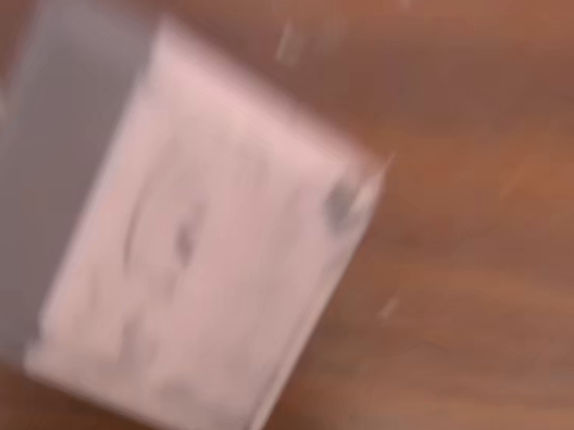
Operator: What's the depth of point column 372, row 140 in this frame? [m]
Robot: approx. 0.096m
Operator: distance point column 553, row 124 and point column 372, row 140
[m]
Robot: approx. 0.031m
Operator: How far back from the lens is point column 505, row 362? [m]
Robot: approx. 0.104m
